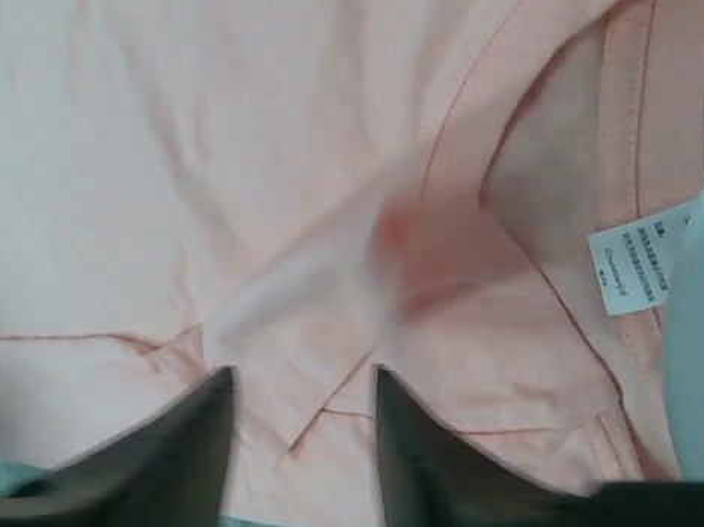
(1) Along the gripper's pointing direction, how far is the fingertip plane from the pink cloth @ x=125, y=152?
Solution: About 0.171 m.
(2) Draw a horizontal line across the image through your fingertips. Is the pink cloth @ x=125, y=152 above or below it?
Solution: Above.
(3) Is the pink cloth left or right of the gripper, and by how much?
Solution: Left by 0.097 m.
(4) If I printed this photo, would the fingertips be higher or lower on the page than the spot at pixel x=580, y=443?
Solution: Higher.
